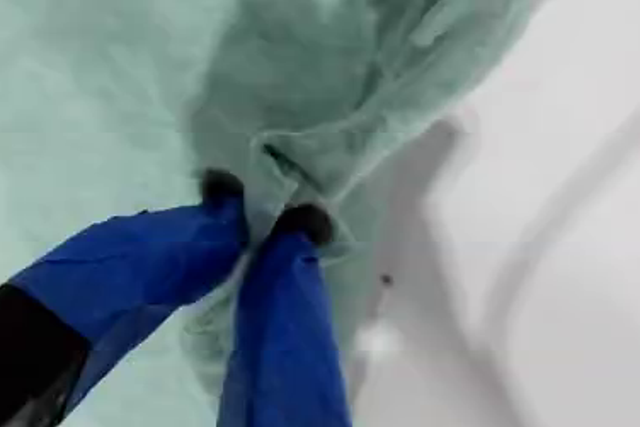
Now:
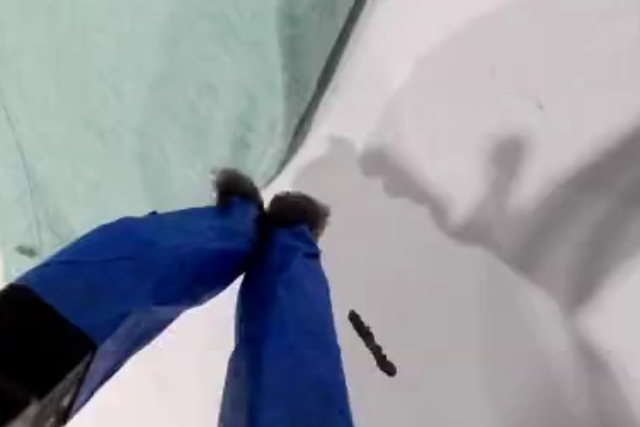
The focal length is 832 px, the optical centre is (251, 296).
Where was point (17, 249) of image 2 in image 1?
out of view
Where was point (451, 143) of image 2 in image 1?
out of view
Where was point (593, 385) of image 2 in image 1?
out of view
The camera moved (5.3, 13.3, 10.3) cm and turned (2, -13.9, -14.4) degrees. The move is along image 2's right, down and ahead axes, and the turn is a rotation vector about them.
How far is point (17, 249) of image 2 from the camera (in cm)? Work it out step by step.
Same point in image 1: out of view, so can't triangulate
Depth by eye ≈ 30.6 cm
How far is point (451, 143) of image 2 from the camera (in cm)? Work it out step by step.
Same point in image 1: out of view, so can't triangulate
Depth by eye ≈ 19.1 cm
